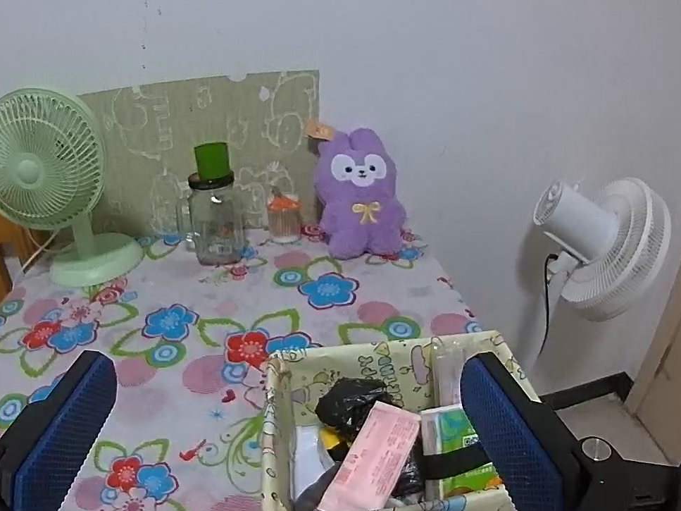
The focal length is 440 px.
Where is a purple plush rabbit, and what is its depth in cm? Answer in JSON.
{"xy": [361, 194], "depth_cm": 66.7}
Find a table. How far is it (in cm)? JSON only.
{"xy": [361, 315], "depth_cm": 53.7}
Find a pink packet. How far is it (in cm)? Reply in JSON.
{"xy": [372, 460], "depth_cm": 25.9}
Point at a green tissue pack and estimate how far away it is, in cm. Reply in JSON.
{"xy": [460, 445], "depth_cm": 24.2}
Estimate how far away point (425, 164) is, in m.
0.78
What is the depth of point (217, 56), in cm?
68.6
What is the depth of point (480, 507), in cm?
19.6
